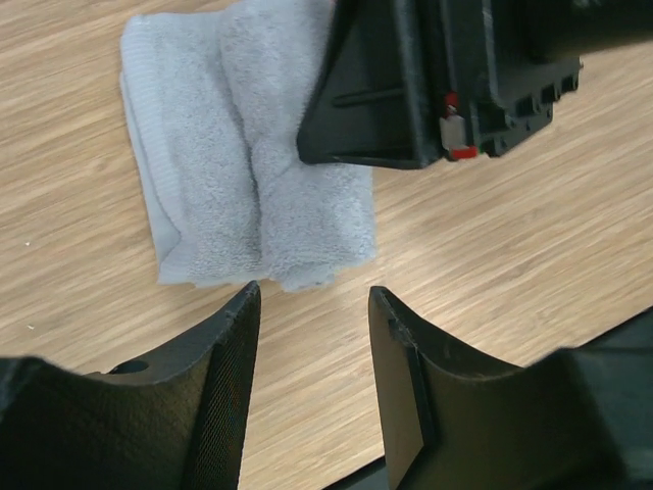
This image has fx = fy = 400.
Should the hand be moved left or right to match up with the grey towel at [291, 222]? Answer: left
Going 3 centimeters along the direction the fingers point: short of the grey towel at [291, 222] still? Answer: yes
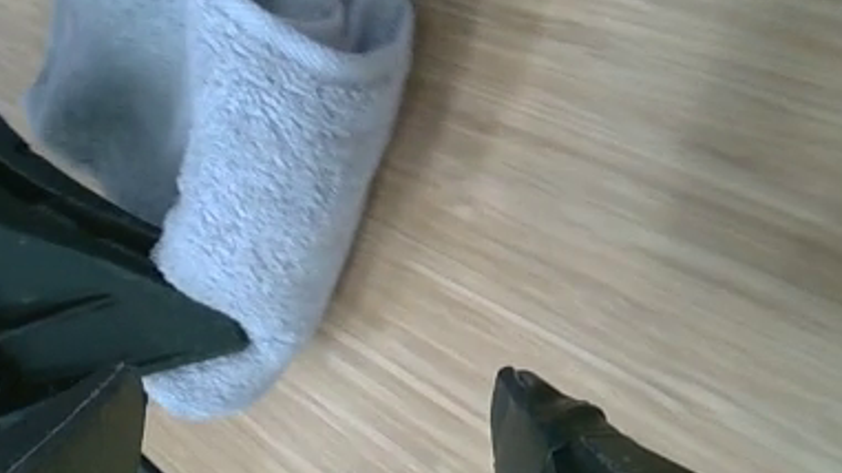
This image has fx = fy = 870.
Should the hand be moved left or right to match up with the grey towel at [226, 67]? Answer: left
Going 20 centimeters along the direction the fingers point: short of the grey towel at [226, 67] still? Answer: no
